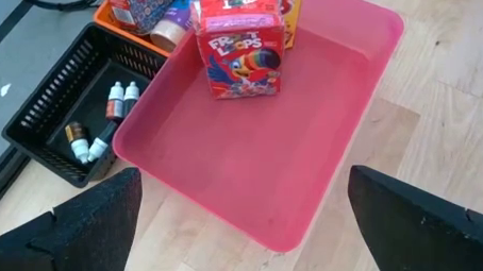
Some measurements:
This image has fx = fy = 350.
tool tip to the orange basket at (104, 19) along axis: 305 mm.
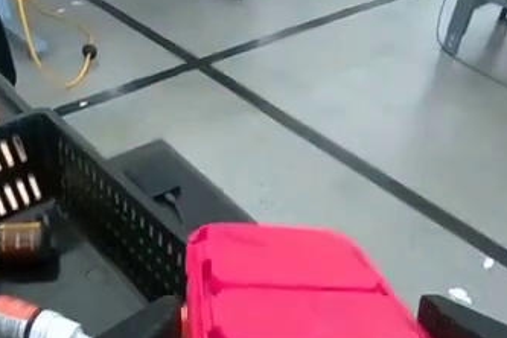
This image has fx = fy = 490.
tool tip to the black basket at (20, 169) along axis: 161 mm.
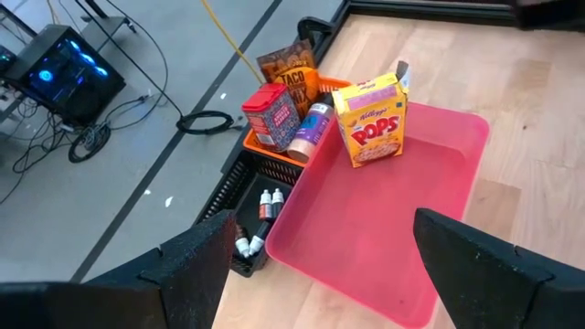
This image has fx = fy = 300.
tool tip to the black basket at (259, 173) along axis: 336 mm.
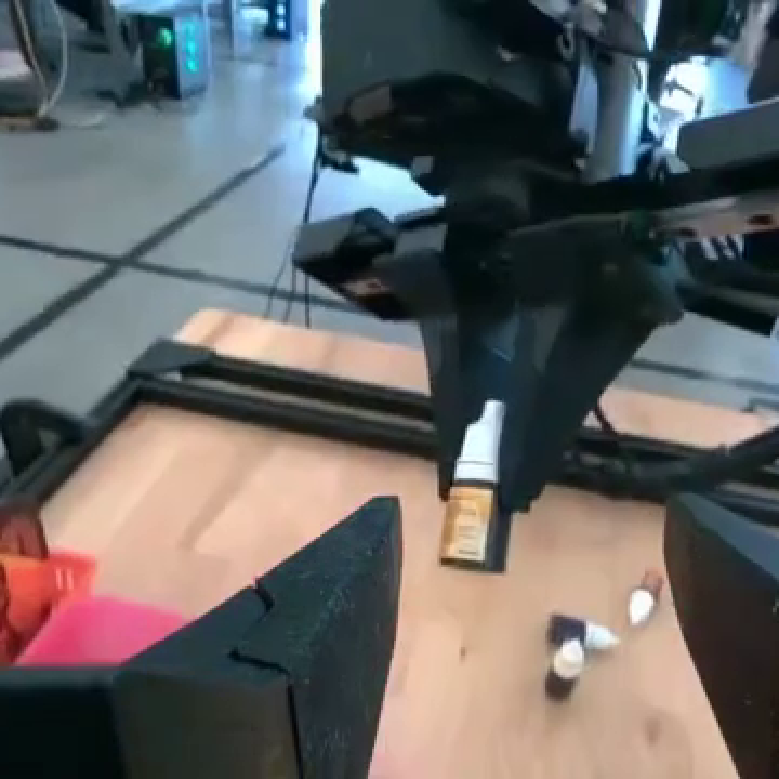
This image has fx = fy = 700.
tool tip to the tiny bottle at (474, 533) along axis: 70 mm.
